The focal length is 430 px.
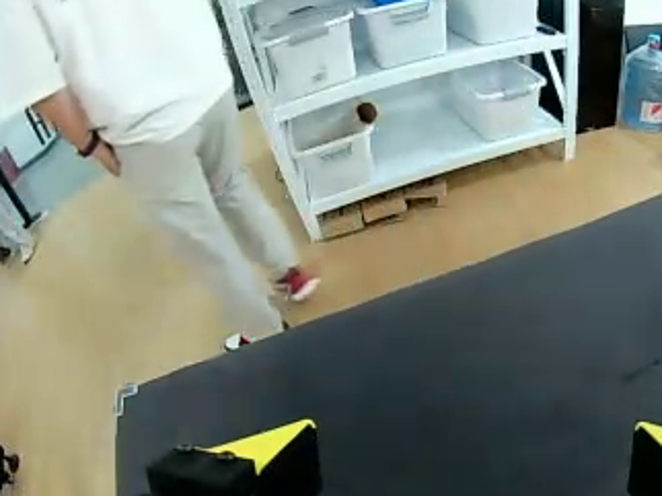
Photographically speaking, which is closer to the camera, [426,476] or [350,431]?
[426,476]

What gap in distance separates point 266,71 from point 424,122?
75.3 cm

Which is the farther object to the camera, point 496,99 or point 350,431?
point 496,99

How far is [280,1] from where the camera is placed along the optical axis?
4.955 ft

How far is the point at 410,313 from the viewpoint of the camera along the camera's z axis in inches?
16.48

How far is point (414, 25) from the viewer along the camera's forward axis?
48.85 inches

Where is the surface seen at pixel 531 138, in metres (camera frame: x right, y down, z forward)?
(0.769, -0.446, 1.541)

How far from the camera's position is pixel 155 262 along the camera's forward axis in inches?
79.11

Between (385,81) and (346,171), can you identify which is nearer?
(385,81)

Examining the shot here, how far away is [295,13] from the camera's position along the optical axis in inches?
57.52

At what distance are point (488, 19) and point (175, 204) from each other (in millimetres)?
1122

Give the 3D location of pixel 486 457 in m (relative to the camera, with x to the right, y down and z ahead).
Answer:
(0.112, 0.165, 0.294)

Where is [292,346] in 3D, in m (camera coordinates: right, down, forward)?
(-0.042, 0.099, 0.438)

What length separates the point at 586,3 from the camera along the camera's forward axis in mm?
1304

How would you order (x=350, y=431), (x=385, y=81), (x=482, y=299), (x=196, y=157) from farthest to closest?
(x=385, y=81) > (x=196, y=157) > (x=482, y=299) > (x=350, y=431)

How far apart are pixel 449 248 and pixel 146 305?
51.72 inches

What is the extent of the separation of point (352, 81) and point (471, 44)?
439mm

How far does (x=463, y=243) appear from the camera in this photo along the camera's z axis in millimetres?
1462

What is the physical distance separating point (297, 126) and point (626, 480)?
5.055ft

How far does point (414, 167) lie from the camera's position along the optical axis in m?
1.59

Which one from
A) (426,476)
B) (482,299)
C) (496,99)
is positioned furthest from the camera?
(496,99)

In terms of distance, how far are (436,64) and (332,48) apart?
35.4 centimetres

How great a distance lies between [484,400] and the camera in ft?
1.08
